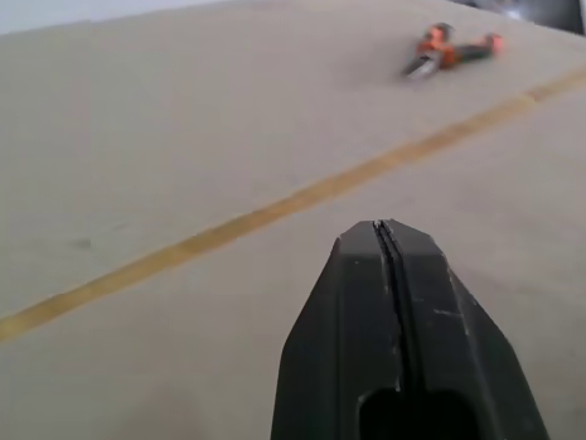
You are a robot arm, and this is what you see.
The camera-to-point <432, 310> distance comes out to 7cm.
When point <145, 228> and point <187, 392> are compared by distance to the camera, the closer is point <187, 392>.
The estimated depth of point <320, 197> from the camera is 27cm.
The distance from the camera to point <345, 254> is 8cm.
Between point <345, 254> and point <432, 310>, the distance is 2cm.
